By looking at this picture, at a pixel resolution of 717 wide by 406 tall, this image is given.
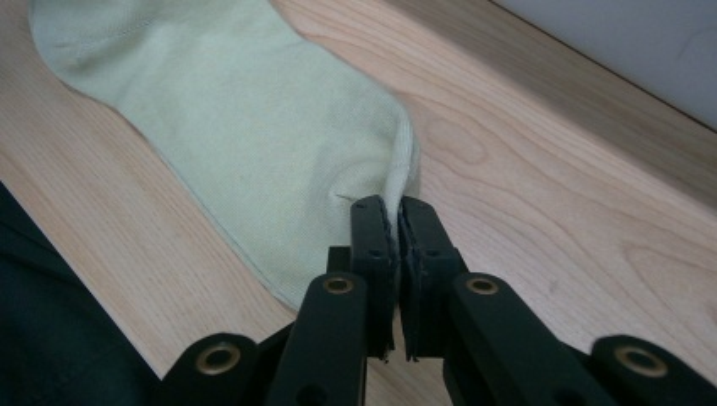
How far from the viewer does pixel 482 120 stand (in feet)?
0.450

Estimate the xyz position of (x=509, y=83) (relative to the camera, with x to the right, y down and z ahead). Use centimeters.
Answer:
(5.8, -4.6, 14.0)

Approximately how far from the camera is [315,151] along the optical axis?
0.413 feet

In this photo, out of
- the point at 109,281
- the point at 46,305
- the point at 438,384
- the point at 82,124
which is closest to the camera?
the point at 438,384

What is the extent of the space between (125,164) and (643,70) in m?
0.196

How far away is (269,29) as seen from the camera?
0.159m

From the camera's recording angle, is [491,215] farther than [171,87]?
No

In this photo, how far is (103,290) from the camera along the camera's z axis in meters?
0.136

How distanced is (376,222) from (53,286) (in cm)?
22.9

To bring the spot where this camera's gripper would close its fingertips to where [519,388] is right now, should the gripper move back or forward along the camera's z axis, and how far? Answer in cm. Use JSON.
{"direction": "back", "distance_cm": 6.5}

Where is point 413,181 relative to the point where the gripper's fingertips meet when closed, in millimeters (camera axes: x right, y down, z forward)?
(9, -13, 8)

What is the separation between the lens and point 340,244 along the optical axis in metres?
0.109

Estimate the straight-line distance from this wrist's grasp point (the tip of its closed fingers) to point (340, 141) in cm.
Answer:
3.4

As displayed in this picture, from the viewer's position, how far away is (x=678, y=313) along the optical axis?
0.365 feet

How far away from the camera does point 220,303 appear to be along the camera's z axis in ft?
0.423

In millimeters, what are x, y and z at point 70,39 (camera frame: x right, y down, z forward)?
(-134, -76, 170)

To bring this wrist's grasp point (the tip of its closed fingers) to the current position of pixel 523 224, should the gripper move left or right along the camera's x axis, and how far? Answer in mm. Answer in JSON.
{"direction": "right", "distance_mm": 47}

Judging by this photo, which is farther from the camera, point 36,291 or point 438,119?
point 36,291

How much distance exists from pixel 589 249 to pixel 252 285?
112mm

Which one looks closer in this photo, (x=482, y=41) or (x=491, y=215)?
(x=491, y=215)

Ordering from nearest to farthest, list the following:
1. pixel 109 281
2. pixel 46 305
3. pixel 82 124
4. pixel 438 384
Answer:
pixel 438 384
pixel 109 281
pixel 82 124
pixel 46 305

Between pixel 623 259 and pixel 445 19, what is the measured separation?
0.112m

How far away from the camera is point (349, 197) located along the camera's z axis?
0.115m

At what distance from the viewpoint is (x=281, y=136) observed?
13.2 centimetres

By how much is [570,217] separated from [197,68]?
0.156 m

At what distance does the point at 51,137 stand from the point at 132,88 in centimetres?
4.2

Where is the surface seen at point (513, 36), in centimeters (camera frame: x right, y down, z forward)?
(6.2, -6.7, 14.6)
